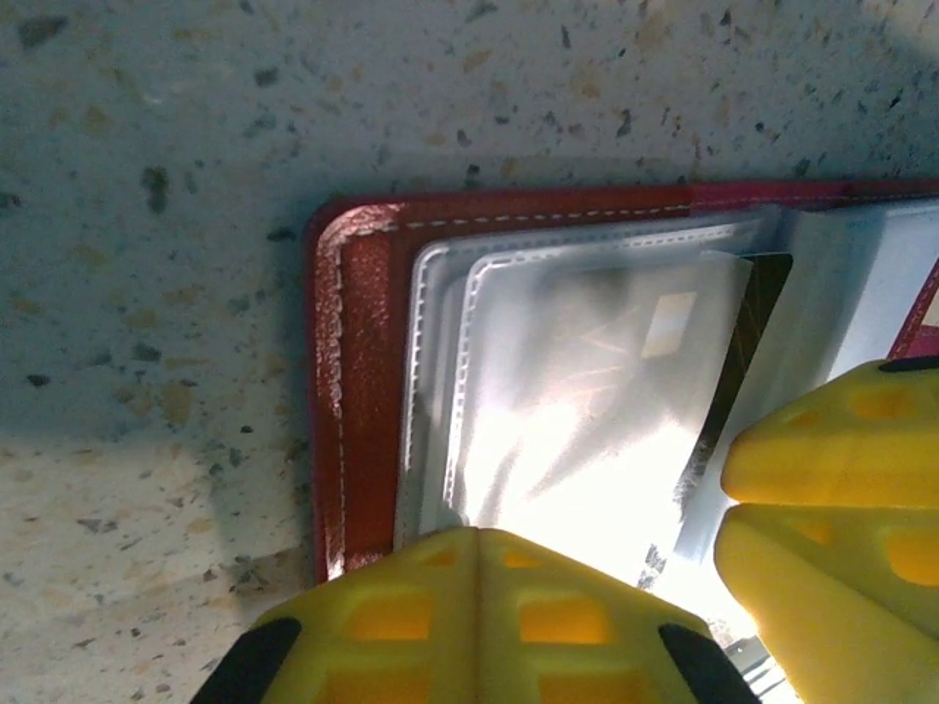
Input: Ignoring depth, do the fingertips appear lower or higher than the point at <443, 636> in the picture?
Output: In the picture, the fingertips appear higher than the point at <443, 636>.
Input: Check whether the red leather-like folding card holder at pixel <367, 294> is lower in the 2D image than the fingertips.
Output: No.
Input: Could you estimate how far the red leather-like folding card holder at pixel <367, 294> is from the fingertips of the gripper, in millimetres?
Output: The red leather-like folding card holder at pixel <367, 294> is 51 millimetres away.
